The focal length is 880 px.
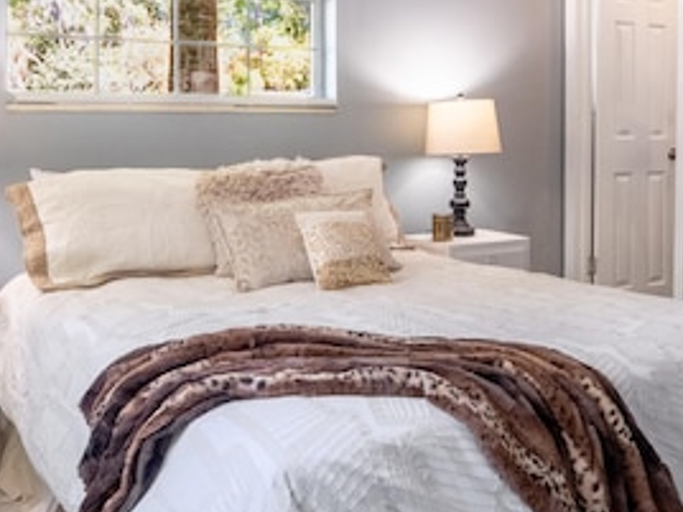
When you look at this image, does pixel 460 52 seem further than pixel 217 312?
Yes

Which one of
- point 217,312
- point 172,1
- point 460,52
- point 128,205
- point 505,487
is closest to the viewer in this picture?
point 505,487

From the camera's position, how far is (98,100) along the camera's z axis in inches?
135

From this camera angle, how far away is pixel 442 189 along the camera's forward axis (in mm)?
4318

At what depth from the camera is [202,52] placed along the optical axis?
3718 mm

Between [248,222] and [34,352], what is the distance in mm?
752

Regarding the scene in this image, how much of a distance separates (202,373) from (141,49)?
6.82ft

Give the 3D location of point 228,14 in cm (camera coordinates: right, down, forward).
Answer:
(-49, -106, 376)

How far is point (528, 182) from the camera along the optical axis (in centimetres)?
462

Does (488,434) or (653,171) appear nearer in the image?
(488,434)

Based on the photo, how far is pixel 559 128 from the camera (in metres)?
4.69

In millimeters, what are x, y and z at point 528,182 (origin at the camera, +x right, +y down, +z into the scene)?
(1001, -400, 4619)

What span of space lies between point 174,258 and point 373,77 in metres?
1.51

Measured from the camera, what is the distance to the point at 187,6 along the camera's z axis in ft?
12.0

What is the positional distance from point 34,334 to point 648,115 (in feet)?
11.7

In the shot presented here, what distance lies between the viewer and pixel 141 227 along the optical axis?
2971 mm

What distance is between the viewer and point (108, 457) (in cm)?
193

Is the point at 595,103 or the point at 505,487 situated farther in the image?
the point at 595,103

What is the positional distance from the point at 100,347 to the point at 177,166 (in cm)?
144

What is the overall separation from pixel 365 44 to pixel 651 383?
246cm

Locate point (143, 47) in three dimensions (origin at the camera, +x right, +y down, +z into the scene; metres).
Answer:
(-0.81, -0.87, 3.59)

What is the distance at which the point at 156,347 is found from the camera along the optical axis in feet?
7.05

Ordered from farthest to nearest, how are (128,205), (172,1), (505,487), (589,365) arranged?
(172,1)
(128,205)
(589,365)
(505,487)
